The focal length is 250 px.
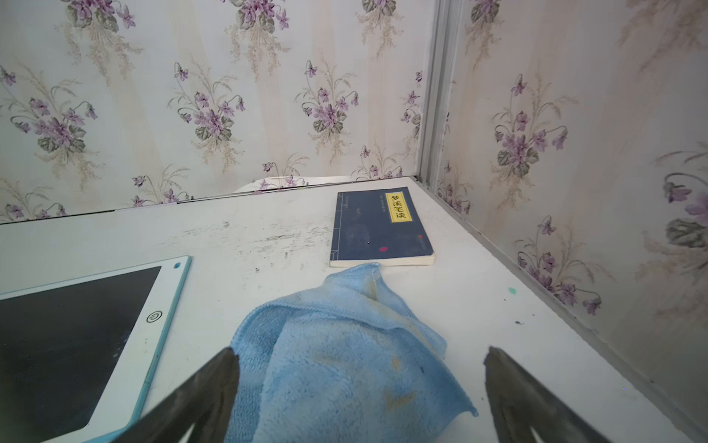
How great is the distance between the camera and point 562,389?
19.0cm

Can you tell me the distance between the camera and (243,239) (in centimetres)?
35.1

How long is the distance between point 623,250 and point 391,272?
233 millimetres

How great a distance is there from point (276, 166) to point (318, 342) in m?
0.458

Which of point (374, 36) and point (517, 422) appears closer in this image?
point (517, 422)

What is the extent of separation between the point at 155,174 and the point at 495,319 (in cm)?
62.0

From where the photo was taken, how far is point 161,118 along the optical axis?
0.465m

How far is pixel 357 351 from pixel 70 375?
0.235 m

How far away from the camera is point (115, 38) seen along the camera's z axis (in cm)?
40.5

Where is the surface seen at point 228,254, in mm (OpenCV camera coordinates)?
(-167, 42, 324)

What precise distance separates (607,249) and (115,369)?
0.476 metres

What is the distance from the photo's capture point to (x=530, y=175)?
34.1 centimetres

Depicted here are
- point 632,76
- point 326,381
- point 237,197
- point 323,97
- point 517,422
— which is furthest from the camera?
point 323,97

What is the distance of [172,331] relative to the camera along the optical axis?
23.3 centimetres

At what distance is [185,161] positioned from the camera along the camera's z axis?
503 mm

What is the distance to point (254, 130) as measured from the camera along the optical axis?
0.514m

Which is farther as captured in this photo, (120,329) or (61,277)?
(61,277)

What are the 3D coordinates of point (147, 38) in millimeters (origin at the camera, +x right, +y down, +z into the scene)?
(-349, -282, 414)

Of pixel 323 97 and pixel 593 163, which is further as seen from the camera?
pixel 323 97

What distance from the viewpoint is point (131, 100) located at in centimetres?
44.3

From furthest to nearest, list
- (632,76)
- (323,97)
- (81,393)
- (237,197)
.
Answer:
(323,97) → (237,197) → (632,76) → (81,393)

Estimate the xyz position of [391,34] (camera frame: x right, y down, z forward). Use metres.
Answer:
(0.069, -0.339, 0.487)

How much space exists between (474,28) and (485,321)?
0.424 meters
